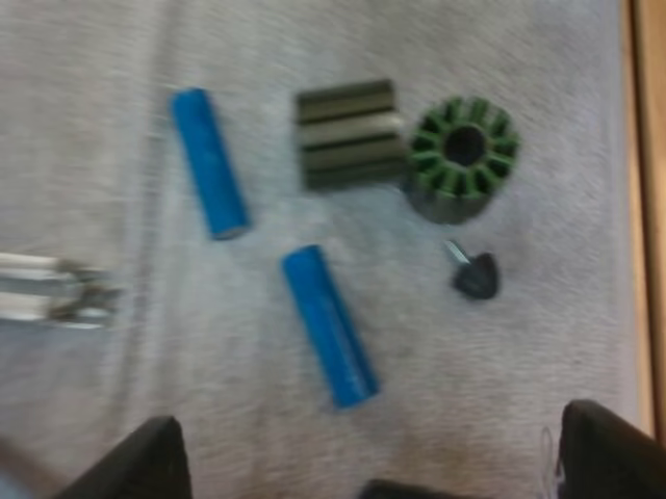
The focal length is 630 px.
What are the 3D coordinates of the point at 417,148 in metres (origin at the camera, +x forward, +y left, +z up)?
(0.239, -0.027, 0.043)

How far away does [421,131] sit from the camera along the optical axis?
236mm

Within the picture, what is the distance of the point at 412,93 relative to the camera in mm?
280

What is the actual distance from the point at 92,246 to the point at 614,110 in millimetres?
231

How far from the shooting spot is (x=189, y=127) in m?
0.266

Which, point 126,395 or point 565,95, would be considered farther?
point 565,95

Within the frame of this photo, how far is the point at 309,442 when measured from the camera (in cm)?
24.8

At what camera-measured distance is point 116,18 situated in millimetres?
295

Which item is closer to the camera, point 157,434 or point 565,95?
point 157,434

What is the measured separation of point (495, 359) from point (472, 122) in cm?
9.3

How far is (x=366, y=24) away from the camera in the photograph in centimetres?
28.9

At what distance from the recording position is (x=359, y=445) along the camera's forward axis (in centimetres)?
24.8

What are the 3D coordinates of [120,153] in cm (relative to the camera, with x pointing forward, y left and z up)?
(27.9, 9.9, 4.7)

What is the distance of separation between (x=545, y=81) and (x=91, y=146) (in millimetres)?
201

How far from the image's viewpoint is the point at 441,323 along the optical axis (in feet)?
0.843

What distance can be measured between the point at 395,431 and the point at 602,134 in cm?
15.2

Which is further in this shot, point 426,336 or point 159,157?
point 159,157

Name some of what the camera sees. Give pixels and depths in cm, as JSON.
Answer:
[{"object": "small black knob", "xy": [476, 277], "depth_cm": 24.6}]
